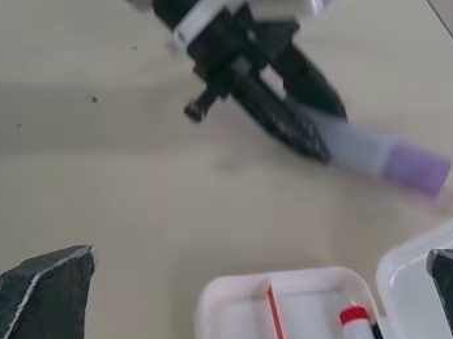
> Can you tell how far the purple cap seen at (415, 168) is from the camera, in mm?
295
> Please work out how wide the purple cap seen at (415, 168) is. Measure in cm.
2.3
